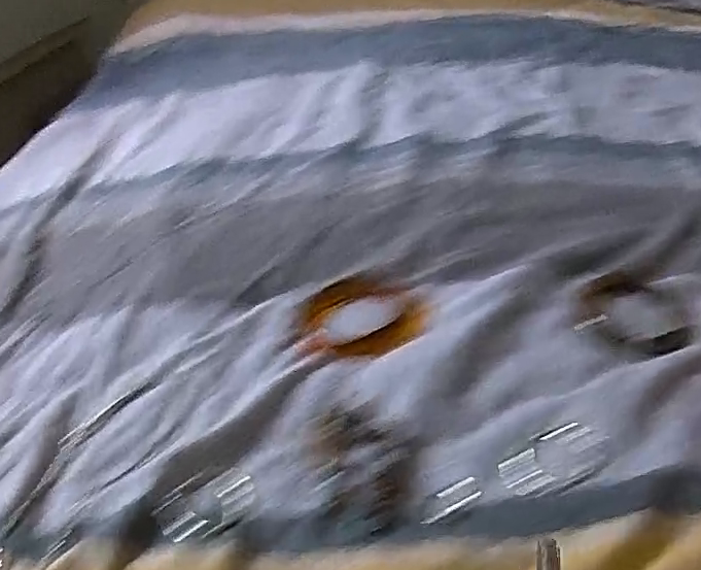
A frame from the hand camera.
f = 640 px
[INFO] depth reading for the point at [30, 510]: 32.9cm.
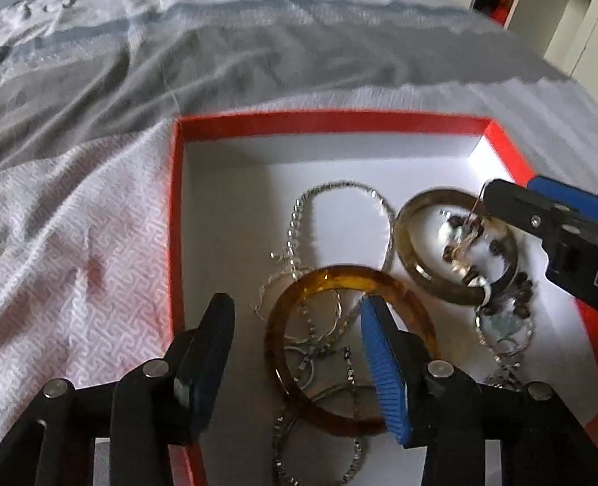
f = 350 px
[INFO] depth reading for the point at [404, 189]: 20.2cm.
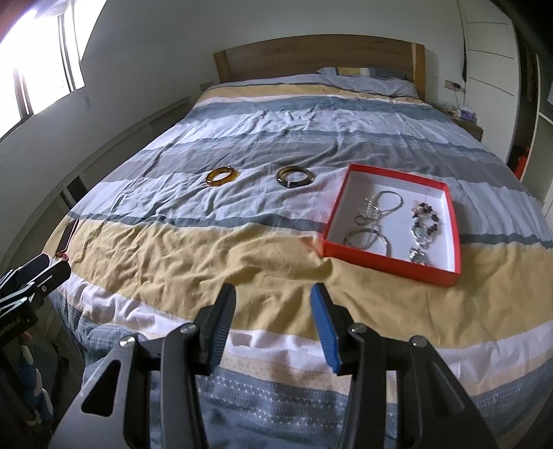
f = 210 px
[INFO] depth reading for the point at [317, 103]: 91.9cm.
